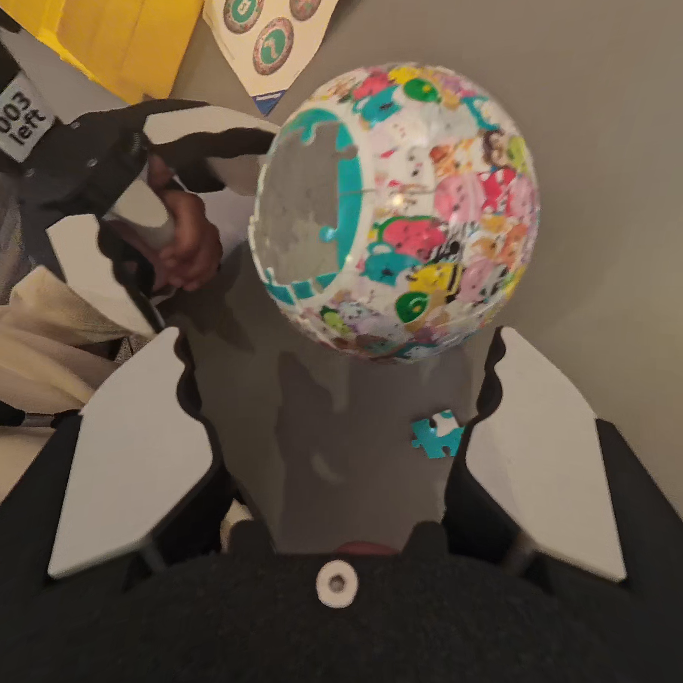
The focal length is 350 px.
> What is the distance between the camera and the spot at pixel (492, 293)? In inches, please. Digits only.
5.0
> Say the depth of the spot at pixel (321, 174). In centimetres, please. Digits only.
11.6
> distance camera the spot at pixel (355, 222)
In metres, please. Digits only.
0.112
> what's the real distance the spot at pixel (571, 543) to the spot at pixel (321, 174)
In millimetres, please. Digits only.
116
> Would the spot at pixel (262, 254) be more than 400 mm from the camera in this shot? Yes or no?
no
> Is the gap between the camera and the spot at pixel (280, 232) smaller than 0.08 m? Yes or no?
no
